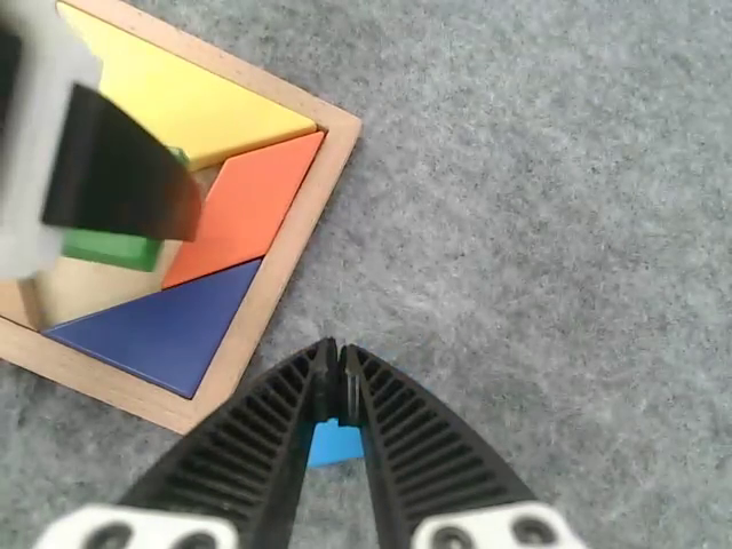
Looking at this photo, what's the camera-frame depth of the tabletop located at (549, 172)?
Looking through the camera, the tabletop located at (549, 172) is about 8.3 inches away.
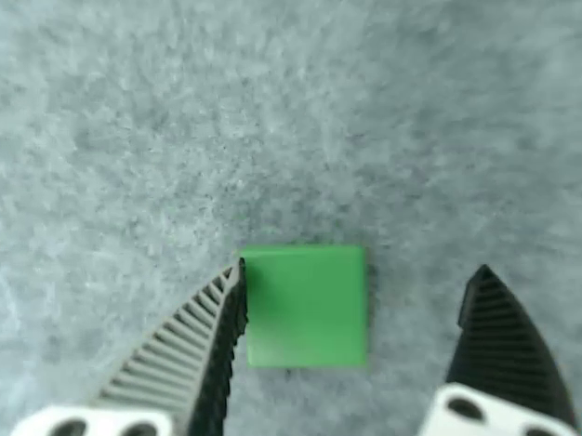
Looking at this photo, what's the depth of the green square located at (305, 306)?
Looking through the camera, the green square located at (305, 306) is about 4.9 inches away.
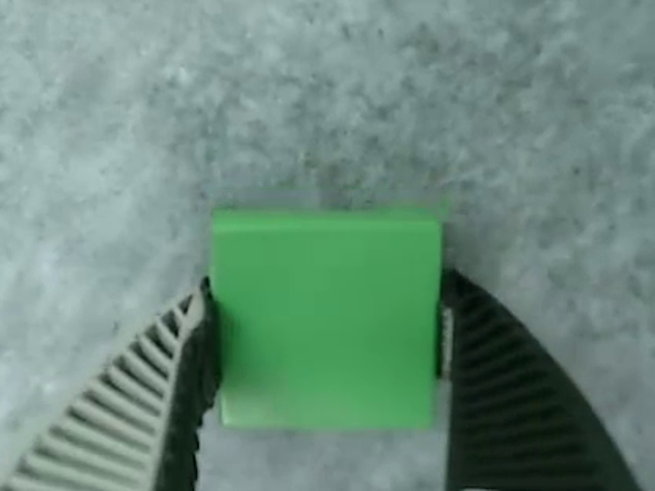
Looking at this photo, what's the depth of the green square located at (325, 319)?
Looking through the camera, the green square located at (325, 319) is about 4.6 inches away.
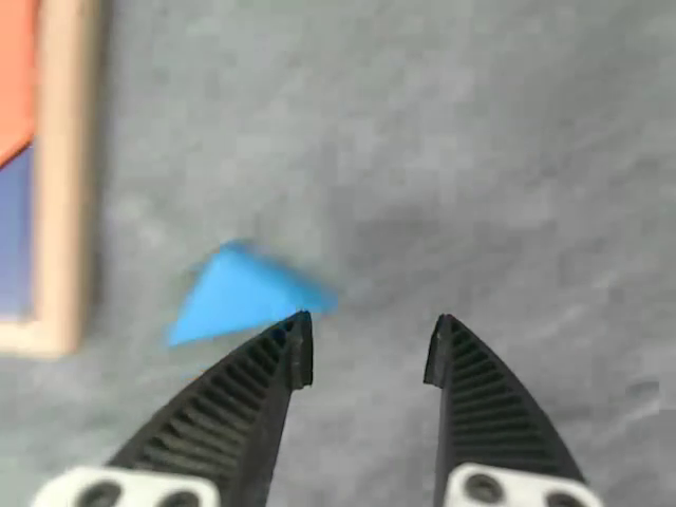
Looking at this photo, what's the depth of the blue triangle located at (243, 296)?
Looking through the camera, the blue triangle located at (243, 296) is about 5.4 inches away.
